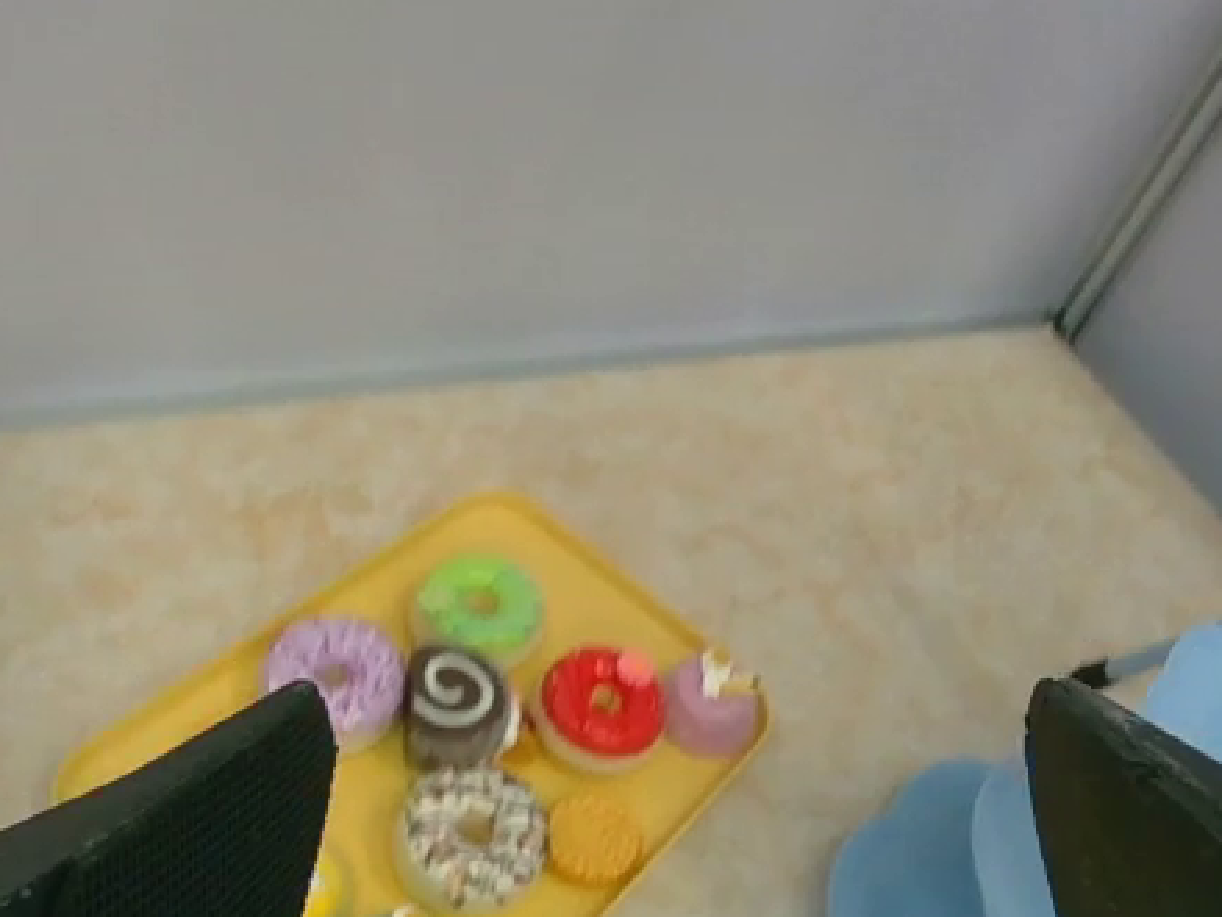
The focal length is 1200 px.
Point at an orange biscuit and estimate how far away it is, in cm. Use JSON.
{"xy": [595, 840], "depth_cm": 56.8}
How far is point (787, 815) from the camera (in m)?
0.627
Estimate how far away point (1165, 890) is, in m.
0.107
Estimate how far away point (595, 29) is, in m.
0.663
